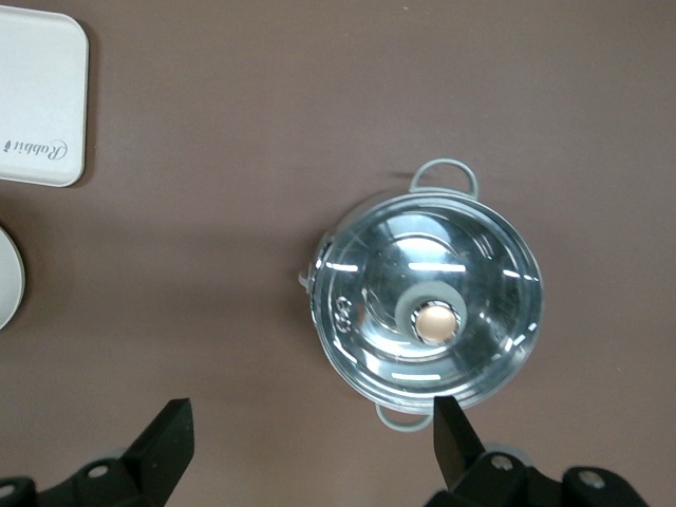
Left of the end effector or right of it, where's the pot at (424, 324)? right
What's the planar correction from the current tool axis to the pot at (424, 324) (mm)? right 91 mm / down 31 mm
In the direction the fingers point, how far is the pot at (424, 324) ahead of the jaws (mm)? about 217 mm
